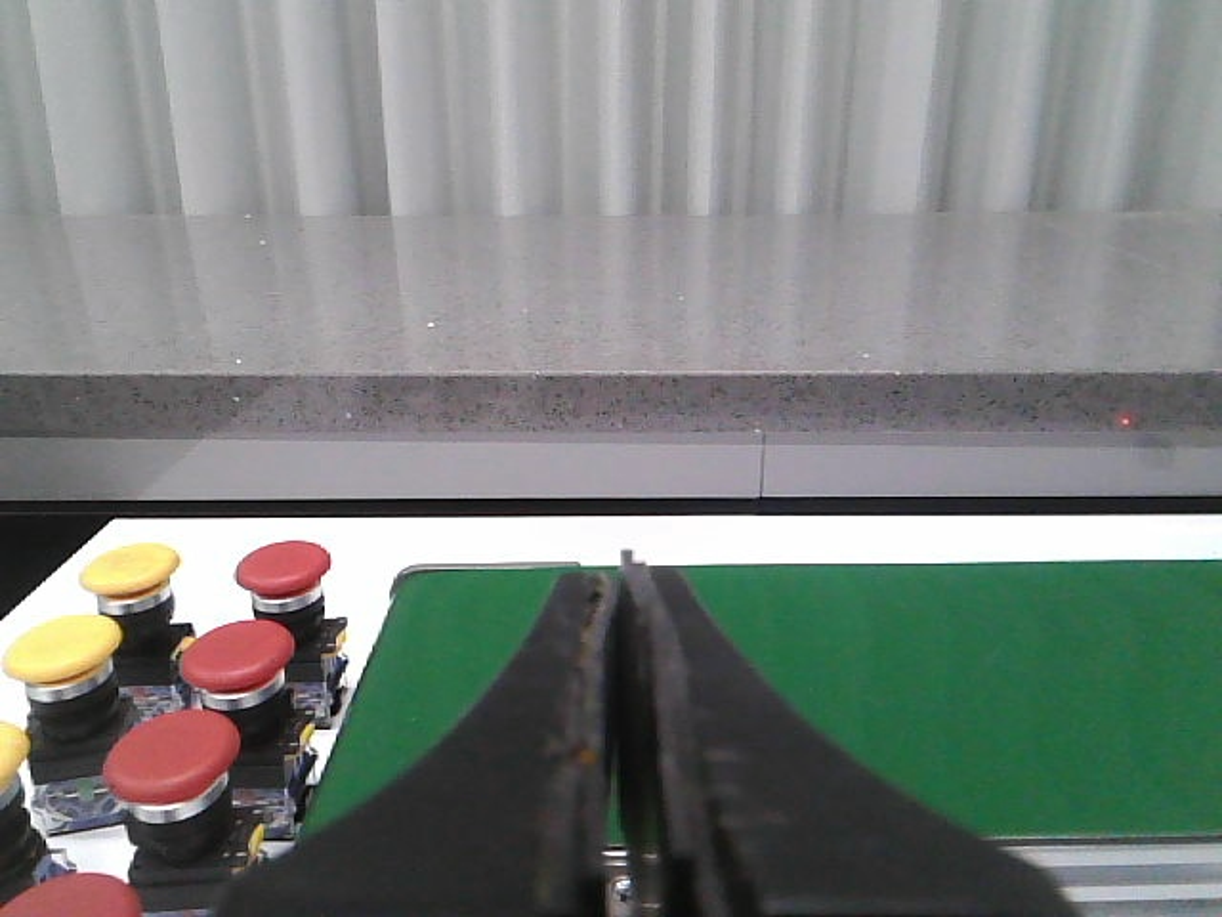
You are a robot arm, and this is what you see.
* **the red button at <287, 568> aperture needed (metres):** 0.036
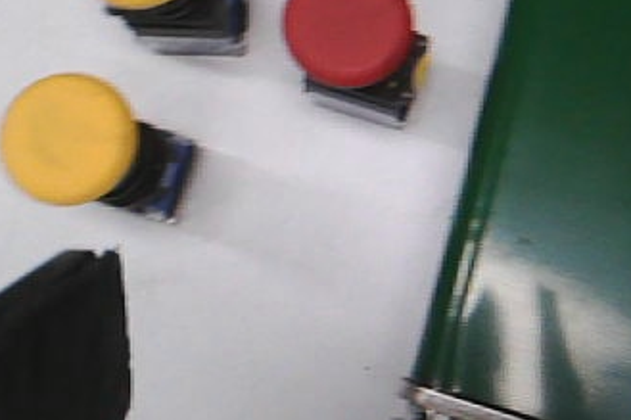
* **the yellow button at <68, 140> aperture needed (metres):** 0.036
